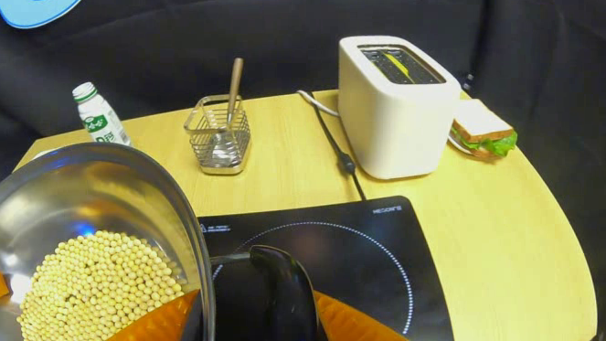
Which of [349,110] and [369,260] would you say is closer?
[369,260]

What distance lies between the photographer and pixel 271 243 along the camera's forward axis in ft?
1.019

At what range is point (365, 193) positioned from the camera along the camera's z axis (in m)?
0.422

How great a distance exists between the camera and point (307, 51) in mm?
709

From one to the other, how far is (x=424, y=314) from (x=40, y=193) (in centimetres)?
37.1

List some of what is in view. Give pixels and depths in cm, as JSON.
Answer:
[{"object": "sandwich", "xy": [483, 129], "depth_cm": 42.5}, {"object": "white toaster", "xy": [394, 103], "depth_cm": 32.8}, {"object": "black induction cooktop", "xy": [366, 254], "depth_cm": 29.1}, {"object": "stick", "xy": [235, 81], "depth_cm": 45.1}, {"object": "pot", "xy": [65, 204], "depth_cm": 18.7}]

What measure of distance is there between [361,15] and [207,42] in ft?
1.321

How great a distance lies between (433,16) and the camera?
691mm

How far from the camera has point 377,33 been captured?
2.320 ft

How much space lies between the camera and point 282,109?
60.5 centimetres

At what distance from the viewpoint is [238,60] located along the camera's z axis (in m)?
0.444

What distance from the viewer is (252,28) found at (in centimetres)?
63.1

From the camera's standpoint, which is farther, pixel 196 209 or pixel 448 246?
pixel 196 209

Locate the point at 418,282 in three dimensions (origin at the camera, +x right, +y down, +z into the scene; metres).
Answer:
(0.120, 0.125, 0.261)

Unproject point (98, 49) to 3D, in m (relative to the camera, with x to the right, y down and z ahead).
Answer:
(-0.495, -0.348, 0.545)

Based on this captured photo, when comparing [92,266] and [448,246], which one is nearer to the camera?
[92,266]

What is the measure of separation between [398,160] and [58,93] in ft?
2.777

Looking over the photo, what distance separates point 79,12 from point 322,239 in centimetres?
76.0
